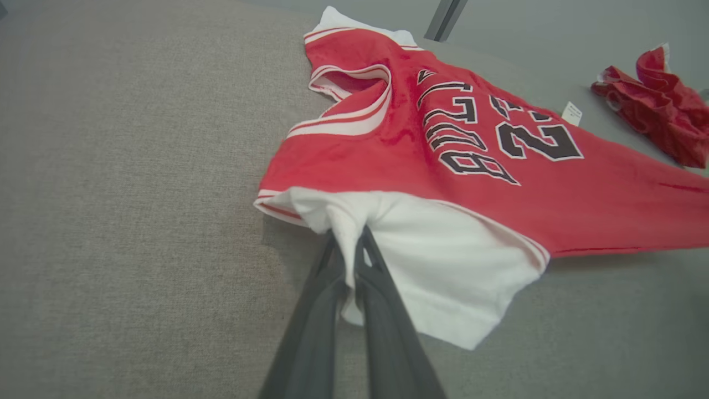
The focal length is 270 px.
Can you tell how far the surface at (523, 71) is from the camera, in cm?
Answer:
The camera is 42.3 cm from the surface at (523, 71).
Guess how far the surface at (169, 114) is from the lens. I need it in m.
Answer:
Somewhere near 0.216 m.
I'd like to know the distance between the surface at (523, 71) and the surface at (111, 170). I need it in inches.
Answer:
Somewhere around 20.8 in.
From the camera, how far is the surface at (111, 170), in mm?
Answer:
Around 183 mm.
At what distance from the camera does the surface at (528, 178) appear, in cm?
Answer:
Looks like 22.9 cm.
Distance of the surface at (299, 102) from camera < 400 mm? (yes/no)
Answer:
Yes
